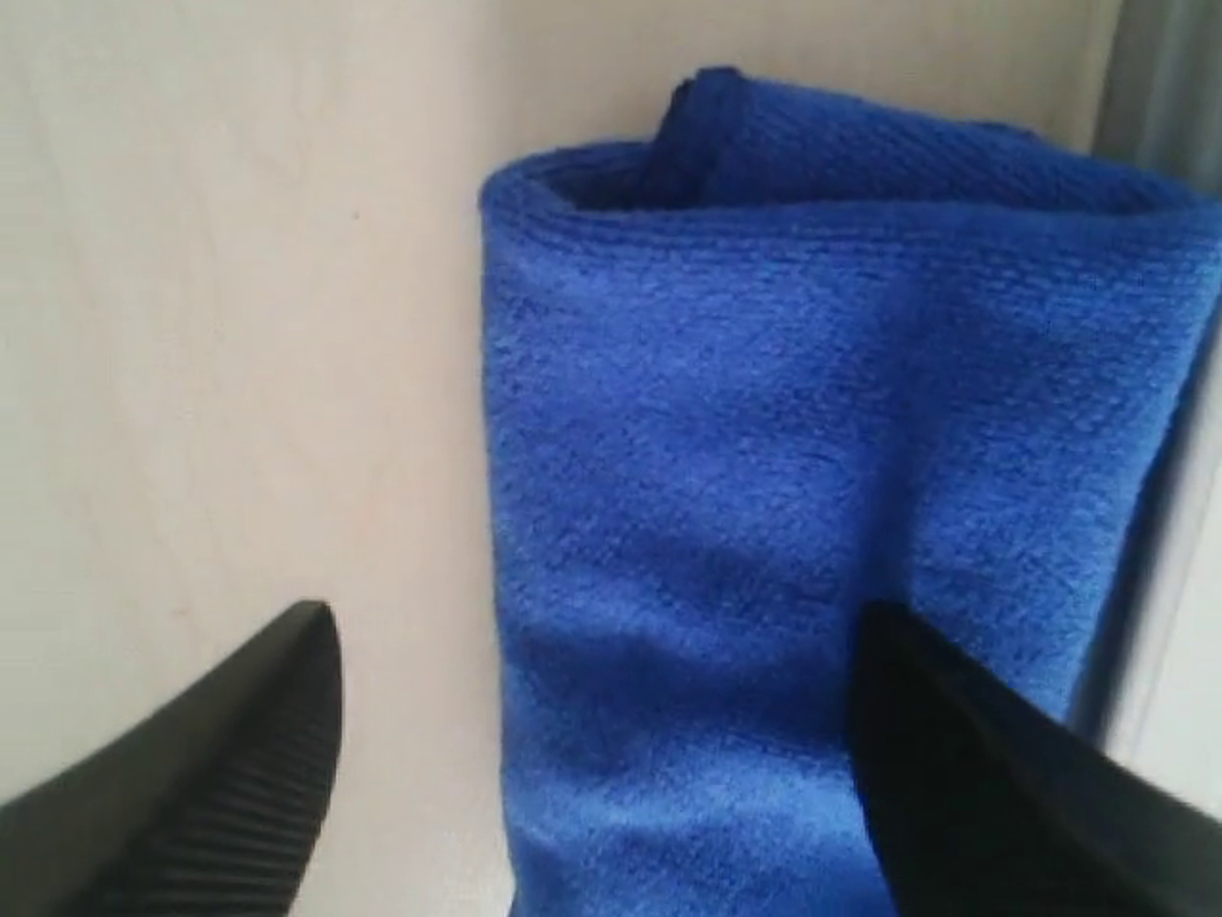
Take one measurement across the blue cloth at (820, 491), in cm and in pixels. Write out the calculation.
Real span ≈ 8.1 cm
Edges: (489, 491), (1140, 491)
Span in pixels = 1140 - 489 = 651 px
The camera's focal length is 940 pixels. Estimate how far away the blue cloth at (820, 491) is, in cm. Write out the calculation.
Distance from the camera = focal length · real span / span in pixels = 940 · 8.1 / 651 = 11.7 cm
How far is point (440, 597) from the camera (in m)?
0.156
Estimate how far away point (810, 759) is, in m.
0.129
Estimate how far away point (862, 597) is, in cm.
11.9
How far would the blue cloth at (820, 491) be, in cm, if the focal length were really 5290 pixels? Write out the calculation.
Distance from the camera = focal length · real span / span in pixels = 5290 · 8.1 / 651 = 65.8 cm
